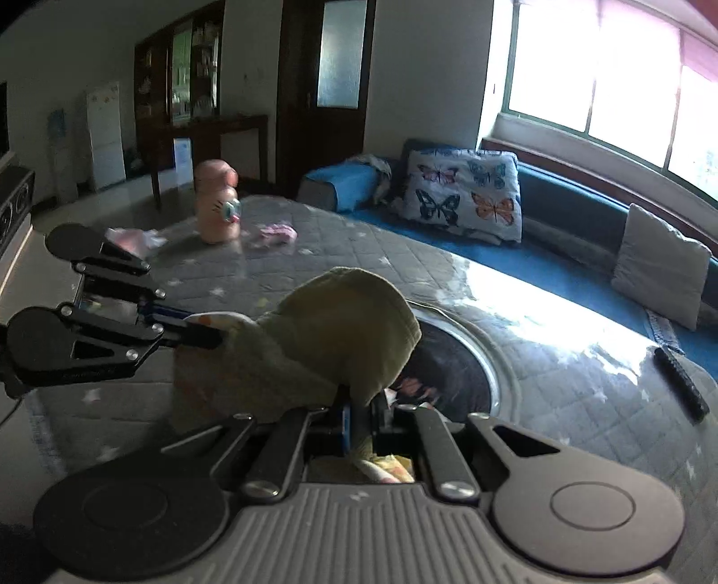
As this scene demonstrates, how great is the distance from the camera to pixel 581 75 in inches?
61.36

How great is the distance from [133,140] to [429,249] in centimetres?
511.6

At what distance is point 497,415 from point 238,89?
3200mm

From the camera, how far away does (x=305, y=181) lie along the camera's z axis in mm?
1494

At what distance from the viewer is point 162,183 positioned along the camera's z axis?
128.77 inches

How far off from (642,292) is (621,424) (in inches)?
56.88

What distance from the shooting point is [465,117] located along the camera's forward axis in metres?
1.659

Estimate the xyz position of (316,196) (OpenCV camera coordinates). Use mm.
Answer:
(-206, -542, 1498)

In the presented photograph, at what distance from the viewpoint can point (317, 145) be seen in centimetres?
247.8

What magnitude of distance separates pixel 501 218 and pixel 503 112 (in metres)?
1.264

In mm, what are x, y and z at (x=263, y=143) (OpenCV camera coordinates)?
(-837, -1459, 2537)

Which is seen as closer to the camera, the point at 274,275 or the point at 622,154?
the point at 274,275

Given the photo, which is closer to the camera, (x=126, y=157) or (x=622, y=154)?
(x=622, y=154)

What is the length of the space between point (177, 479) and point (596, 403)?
1.482 feet

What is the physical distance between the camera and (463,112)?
1645mm

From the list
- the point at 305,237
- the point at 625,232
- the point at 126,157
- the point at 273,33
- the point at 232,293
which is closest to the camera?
the point at 232,293

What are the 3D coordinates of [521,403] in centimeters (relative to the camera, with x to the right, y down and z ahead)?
(18.6, 10.5, 34.1)

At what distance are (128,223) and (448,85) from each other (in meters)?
2.697

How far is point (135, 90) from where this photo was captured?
3.163 metres

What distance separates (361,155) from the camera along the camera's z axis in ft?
5.821

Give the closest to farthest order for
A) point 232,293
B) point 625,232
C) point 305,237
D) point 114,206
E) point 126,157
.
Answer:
1. point 232,293
2. point 305,237
3. point 625,232
4. point 114,206
5. point 126,157

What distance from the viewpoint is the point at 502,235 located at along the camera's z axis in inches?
58.12

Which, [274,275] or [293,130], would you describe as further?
[293,130]
